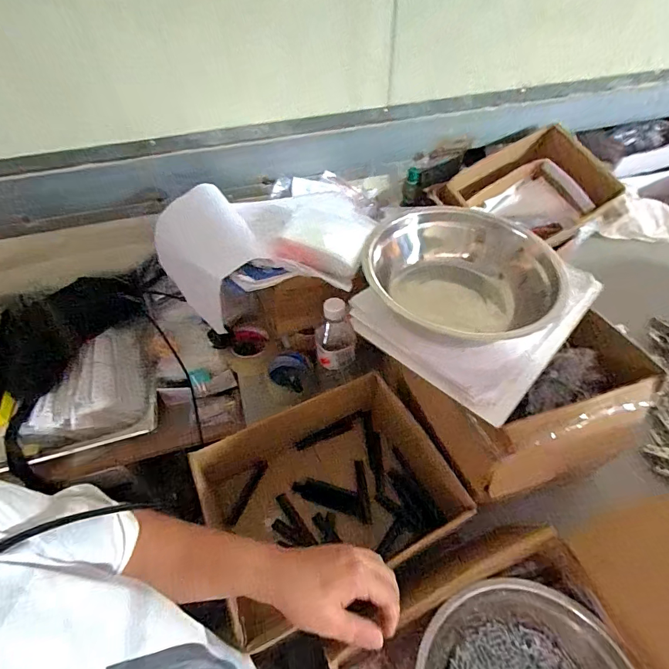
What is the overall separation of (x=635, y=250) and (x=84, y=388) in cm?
132.0

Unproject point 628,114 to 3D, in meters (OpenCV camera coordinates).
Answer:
(0.684, -0.514, 0.915)

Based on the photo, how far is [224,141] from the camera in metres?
0.700

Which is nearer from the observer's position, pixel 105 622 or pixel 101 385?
pixel 105 622

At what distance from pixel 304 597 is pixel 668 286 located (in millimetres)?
1192

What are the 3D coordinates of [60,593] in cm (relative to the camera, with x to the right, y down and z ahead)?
(-16.9, 15.9, 24.1)

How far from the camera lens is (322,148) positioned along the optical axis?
75.3 centimetres

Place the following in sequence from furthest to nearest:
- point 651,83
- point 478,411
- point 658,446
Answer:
point 651,83
point 658,446
point 478,411

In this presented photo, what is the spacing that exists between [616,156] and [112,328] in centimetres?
134.7

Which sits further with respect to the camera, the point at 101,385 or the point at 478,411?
the point at 101,385

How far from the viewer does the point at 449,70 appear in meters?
0.777

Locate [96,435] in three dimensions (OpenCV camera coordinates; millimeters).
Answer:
(-437, 186, 721)

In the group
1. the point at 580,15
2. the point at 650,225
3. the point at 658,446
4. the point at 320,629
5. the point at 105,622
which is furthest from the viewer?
the point at 650,225

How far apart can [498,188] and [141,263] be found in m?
0.783

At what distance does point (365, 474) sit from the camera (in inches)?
25.59

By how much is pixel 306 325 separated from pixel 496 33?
2.147 feet

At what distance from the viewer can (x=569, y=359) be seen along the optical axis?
559 millimetres

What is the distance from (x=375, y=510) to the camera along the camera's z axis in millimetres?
608

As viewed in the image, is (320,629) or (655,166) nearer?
(320,629)

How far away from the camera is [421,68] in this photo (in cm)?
75.8

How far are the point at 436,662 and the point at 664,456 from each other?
48.3cm

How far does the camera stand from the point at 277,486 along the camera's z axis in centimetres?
63.3

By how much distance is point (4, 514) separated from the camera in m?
0.259
